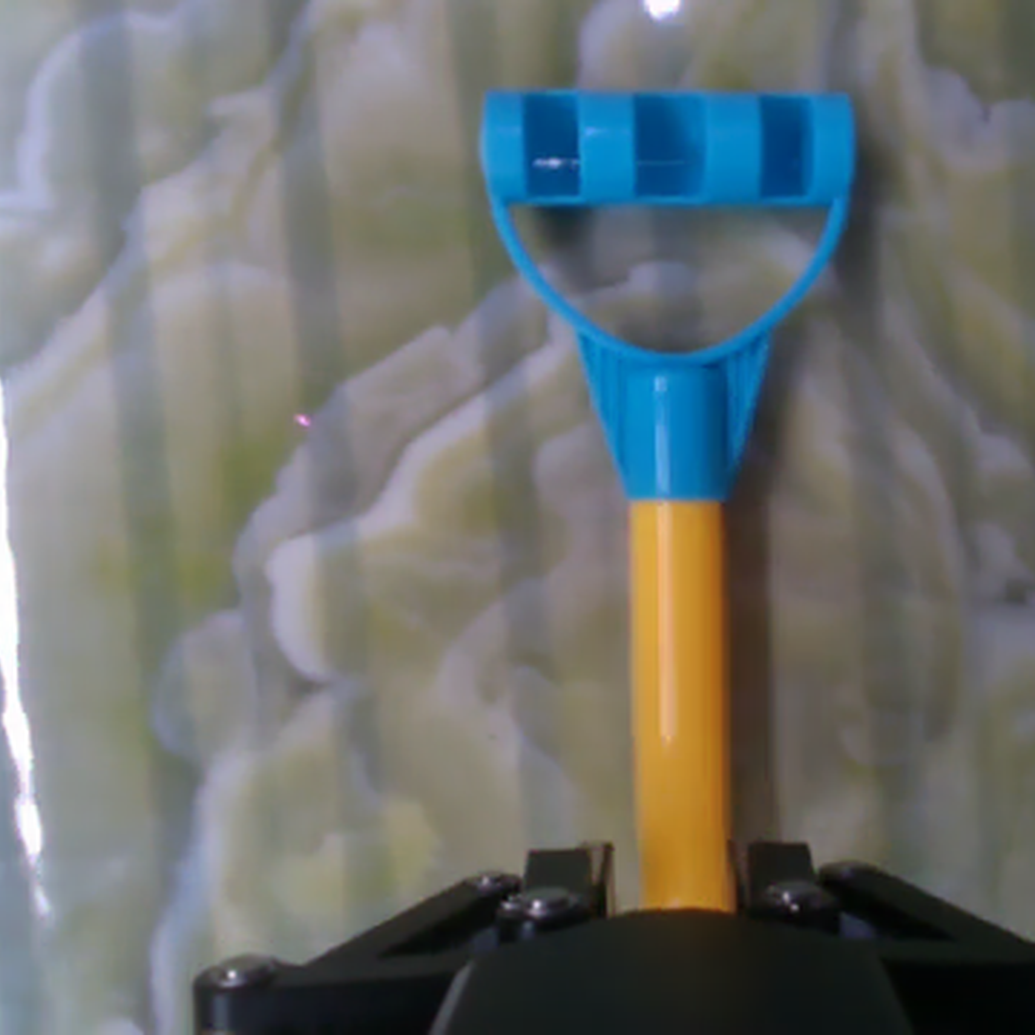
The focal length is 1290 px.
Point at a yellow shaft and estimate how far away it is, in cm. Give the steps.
Pixel: (679, 619)
Opposite edges: (633, 707), (725, 705)
Span in the image = sqrt((725 - 633)^2 + (707 - 705)^2) = 92 px
Physical span ≈ 1.9 cm
Depth = focal length * physical span / span in the image = 1290 * 1.9 / 92 = 26.6 cm
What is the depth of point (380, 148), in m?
0.285
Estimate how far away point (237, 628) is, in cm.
28.7
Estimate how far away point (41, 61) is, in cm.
28.3
